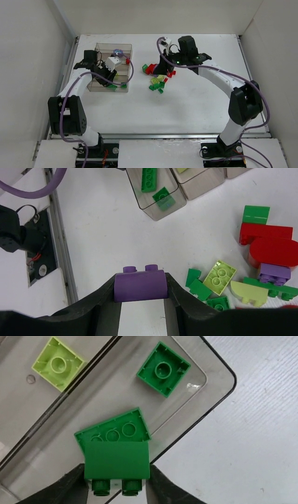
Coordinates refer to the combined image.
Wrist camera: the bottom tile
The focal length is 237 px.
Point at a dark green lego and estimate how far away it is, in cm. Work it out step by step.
Position in the image: (116, 461)
Edge pixels: (84, 469), (149, 469)
Span in the image = 149 − 84 = 65 px
Physical span ≈ 3.1 cm
Depth = focal length × physical span / span in the image = 237 × 3.1 / 65 = 11.3 cm
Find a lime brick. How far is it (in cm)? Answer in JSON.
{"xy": [58, 362], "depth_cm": 19.0}
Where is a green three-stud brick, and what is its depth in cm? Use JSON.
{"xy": [113, 430], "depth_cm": 20.6}
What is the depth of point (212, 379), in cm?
21.0
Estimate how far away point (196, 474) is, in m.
0.24
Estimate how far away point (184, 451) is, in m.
0.23
